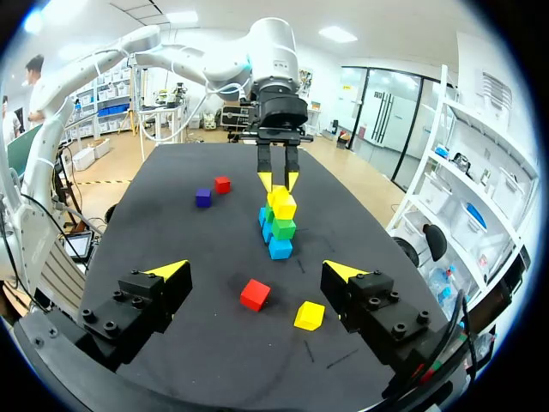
Prompt: Can you tell if the red cube at 255,294 is more than 50cm away from the camera? Write 1 for yes and 0 for no.
Response: 0

Prompt: Pick the farther one: pixel 249,207 or the loose yellow cube at 309,316.
Response: pixel 249,207

Prompt: depth of pixel 225,179
Response: ~44.1cm

Prompt: Of pixel 127,133 and pixel 250,212, which one is farther from the camera?
Response: pixel 127,133

Prompt: what depth is pixel 250,313 at
Response: ~21.5cm

Prompt: Quick one: depth of pixel 164,198?
Response: ~38.7cm

